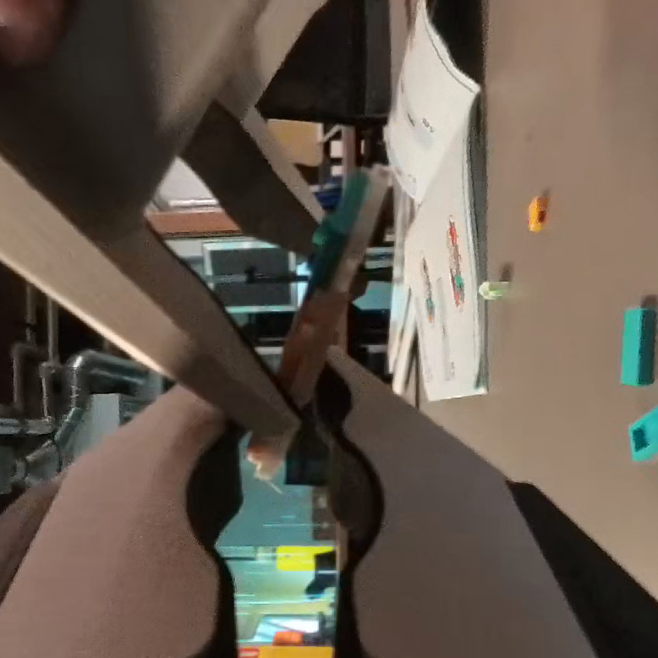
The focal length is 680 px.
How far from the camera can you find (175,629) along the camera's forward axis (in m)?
0.069

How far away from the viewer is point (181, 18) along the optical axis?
82 millimetres

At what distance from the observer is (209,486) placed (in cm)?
9.6

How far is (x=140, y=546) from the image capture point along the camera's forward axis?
8.0cm

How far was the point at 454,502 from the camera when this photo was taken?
0.091 m

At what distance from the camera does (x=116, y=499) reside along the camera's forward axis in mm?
88
